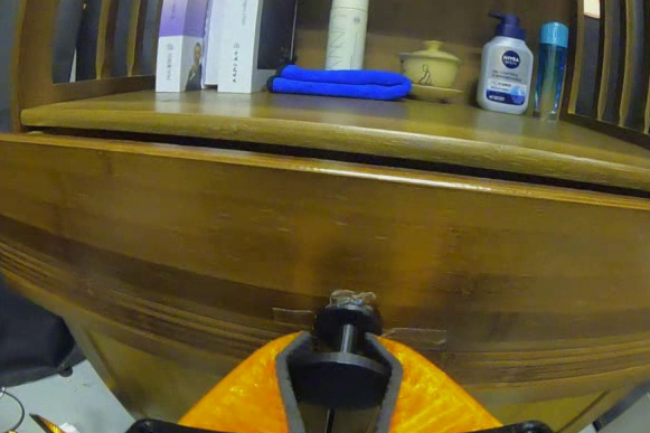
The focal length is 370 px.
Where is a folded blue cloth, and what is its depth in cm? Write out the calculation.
Pixel: (340, 82)
Opposite edges: (271, 79), (411, 86)
Size in the image = √((411 - 271)² + (86 - 79)²) = 140 px
True size ≈ 13.6 cm
Distance = focal length · true size / size in the image = 370 · 13.6 / 140 = 35.9 cm
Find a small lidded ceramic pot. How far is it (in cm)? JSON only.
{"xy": [432, 68], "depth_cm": 38.2}
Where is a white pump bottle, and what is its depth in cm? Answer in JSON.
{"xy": [349, 15], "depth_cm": 36.2}
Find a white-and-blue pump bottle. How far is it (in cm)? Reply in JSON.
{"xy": [508, 66], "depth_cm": 37.4}
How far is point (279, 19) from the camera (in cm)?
36.1
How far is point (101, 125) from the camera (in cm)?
18.3
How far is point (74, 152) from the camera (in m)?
0.151
